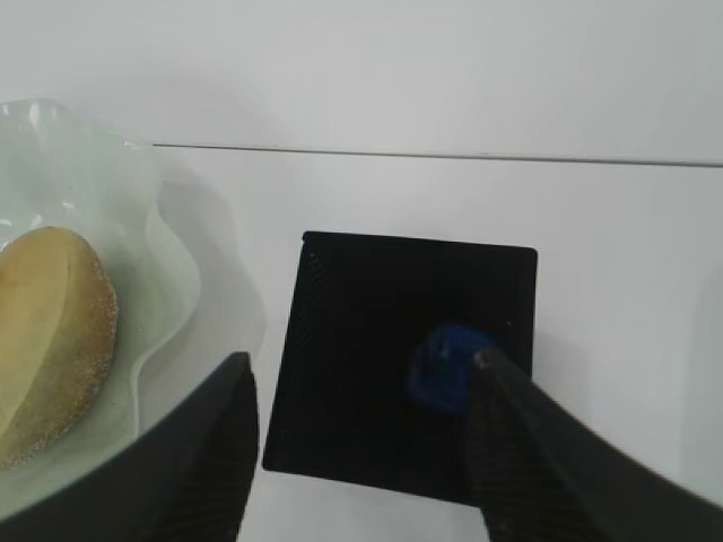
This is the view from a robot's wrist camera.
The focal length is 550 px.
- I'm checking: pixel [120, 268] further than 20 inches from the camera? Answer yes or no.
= No
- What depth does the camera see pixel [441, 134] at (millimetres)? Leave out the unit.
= 295
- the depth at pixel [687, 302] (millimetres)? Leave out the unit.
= 247
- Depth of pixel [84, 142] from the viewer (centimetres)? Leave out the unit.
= 28.1
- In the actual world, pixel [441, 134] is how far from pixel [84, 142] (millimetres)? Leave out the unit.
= 182
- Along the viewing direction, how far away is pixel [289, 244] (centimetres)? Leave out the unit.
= 29.2
